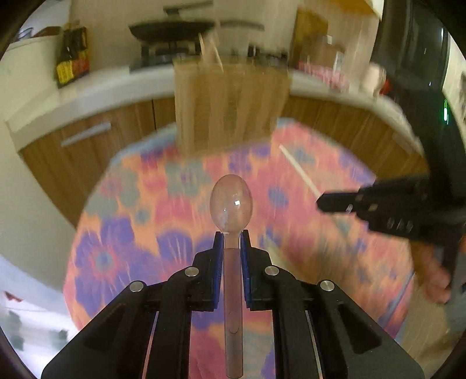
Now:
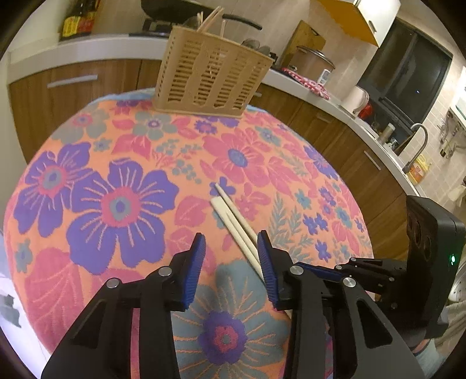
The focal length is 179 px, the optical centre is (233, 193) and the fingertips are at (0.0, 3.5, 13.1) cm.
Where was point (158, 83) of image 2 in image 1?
[179, 127]
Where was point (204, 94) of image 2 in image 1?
[230, 126]
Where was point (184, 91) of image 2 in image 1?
[209, 131]
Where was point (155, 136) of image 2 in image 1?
[192, 192]
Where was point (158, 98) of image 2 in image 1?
[183, 144]
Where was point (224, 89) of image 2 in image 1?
[250, 118]
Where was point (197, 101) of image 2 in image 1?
[224, 135]
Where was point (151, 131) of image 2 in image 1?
[186, 187]
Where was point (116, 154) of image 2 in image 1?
[159, 224]
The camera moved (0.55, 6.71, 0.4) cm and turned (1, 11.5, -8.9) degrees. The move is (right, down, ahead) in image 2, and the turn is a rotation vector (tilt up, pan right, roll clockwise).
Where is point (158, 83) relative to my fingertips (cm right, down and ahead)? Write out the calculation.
Same point in image 1: (179, 127)
Lens distortion: too large to triangulate
Depth ≈ 23.4 cm
Right of the camera ≈ -12.1 cm
Down from the camera ≈ -17.9 cm
From the fingertips = (right, down, depth) − fingertips = (-12.1, -17.9, 23.4) − (0.0, 3.5, 13.1) = (-12.1, -21.4, 10.3) cm
Would the fingertips close on that exact spot? no
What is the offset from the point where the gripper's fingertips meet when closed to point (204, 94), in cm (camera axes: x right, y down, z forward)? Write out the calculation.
Same point in image 1: (230, 126)
Lens distortion: too large to triangulate
Depth ≈ 26.9 cm
Right of the camera ≈ -4.8 cm
Down from the camera ≈ -16.8 cm
From the fingertips = (right, down, depth) − fingertips = (-4.8, -16.8, 26.9) − (0.0, 3.5, 13.1) = (-4.8, -20.3, 13.8) cm
Would the fingertips close on that exact spot? no
